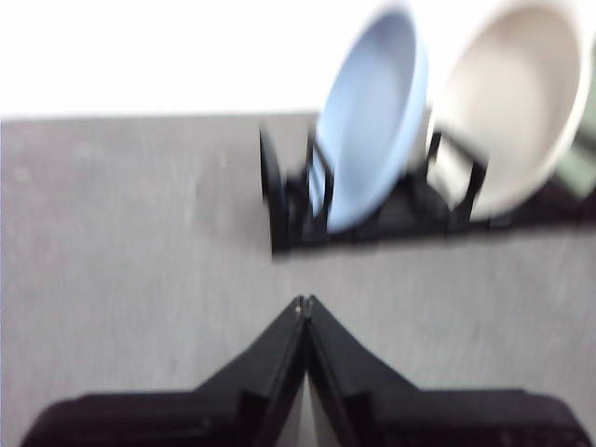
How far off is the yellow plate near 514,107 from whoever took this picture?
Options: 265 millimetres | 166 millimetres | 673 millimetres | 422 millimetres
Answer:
422 millimetres
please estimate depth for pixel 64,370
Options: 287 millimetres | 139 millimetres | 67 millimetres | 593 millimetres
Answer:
287 millimetres
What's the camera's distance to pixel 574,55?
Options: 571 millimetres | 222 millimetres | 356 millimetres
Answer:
356 millimetres
